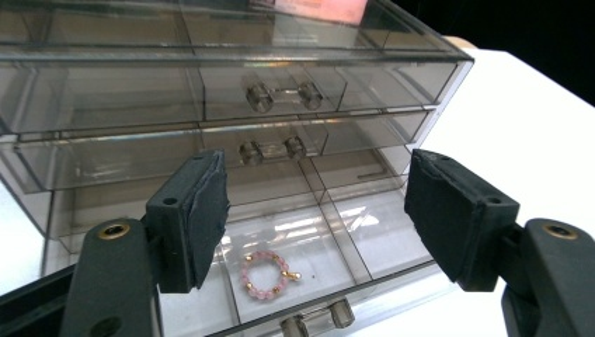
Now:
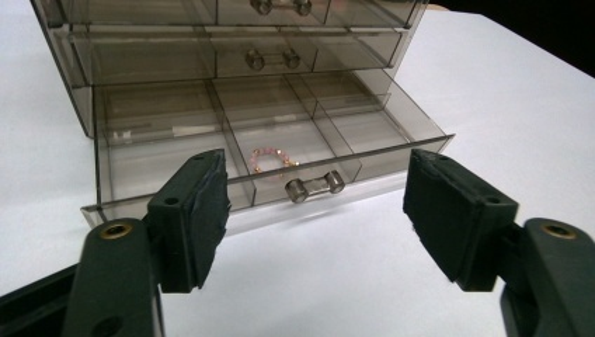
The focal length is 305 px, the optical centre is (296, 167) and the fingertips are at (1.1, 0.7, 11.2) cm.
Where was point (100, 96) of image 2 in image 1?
[63, 199]
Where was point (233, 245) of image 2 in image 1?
out of view
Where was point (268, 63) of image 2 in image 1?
[268, 155]
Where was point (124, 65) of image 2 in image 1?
[91, 167]
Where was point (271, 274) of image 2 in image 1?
out of view
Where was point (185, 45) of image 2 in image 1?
[167, 142]
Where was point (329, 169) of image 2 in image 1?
[337, 298]
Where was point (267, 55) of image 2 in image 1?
[266, 146]
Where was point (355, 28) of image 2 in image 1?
[373, 110]
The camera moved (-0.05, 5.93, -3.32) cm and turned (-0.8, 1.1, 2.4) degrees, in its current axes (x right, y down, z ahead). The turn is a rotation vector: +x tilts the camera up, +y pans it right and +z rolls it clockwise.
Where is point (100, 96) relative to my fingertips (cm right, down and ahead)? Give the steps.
In image 1: (63, 199)
Lens distortion: small
Without the rotation = (63, 199) rotated by (0.8, -1.1, -2.4) degrees = (55, 205)
Disparity in y = 205 - 96 = 109 px
Pixels from centre = 205 - 167 = 38 px
Depth = (focal length * move down - pixels from centre * move ahead) / disparity = (305 * 5.93 - 38 * (-3.32)) / 109 = (1808.65 - (-126.16)) / 109 = 1934.81 / 109 = 17.8 cm
Right of the camera: about -11.6 cm
Down from the camera: about -4.2 cm
From the fingertips = (right, down, depth) - fingertips = (-11.6, -4.2, 17.8) - (1.1, 0.7, 11.2) = (-12.7, -4.9, 6.6) cm
Between the fingers? no
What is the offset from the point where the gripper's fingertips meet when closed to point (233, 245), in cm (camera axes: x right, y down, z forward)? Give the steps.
In image 1: out of view, so can't triangulate
Estimated depth: about 15.3 cm
Right of the camera = (x - centre x) * depth / focal length = (233 - 296) * 15.3 / 305 = -3.2 cm
Down from the camera = (y - centre y) * depth / focal length = (245 - 167) * 15.3 / 305 = 3.9 cm
From the fingertips = (right, down, depth) - fingertips = (-3.2, 3.9, 15.3) - (1.1, 0.7, 11.2) = (-4.3, 3.2, 4.1) cm
Between the fingers? no
